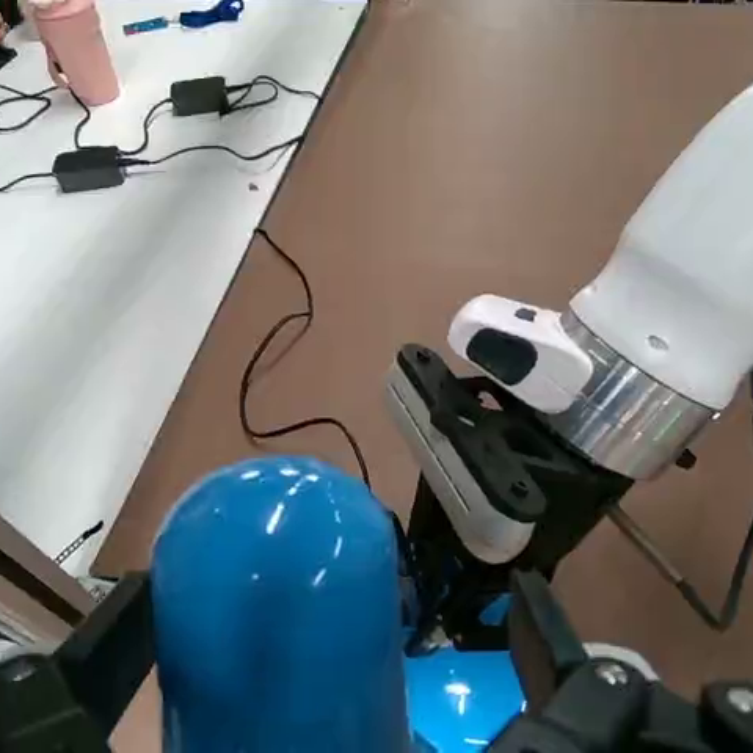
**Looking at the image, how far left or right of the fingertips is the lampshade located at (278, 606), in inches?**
0.3 inches to the left

